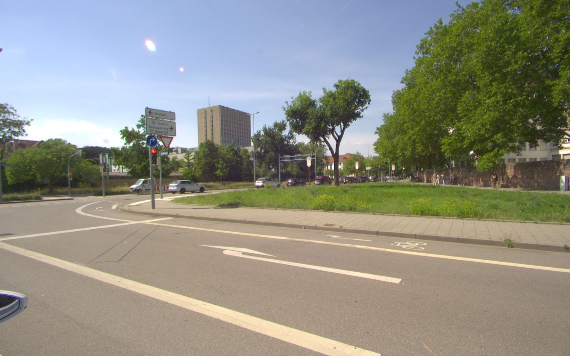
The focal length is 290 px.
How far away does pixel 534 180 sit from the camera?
25266mm

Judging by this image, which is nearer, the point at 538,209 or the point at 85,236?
the point at 85,236

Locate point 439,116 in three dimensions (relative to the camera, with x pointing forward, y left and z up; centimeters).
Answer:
(3788, -2007, 835)

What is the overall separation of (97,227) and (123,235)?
2581 millimetres

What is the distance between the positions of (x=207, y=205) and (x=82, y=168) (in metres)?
39.1

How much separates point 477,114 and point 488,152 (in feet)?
30.1

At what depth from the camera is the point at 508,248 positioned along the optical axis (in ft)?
22.0

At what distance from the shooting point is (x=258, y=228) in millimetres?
9830

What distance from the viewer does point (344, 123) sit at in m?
29.1

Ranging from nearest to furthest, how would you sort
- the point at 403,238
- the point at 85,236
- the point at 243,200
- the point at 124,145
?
the point at 403,238
the point at 85,236
the point at 243,200
the point at 124,145

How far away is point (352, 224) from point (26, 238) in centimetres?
958

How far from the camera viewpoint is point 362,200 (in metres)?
15.2

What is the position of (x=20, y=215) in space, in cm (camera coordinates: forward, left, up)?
(1402, 1273, -150)

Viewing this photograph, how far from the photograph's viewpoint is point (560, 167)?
900 inches

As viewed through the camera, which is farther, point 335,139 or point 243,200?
point 335,139

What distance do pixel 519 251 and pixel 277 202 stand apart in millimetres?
10526

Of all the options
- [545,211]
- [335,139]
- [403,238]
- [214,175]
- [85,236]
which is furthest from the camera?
[214,175]

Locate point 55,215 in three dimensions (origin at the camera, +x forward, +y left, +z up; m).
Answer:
(14.14, 11.16, -1.49)

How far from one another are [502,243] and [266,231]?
6.17m

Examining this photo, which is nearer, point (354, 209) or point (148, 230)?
point (148, 230)

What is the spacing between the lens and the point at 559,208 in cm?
1174

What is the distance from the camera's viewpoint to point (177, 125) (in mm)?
16546

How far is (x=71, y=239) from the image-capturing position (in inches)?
321
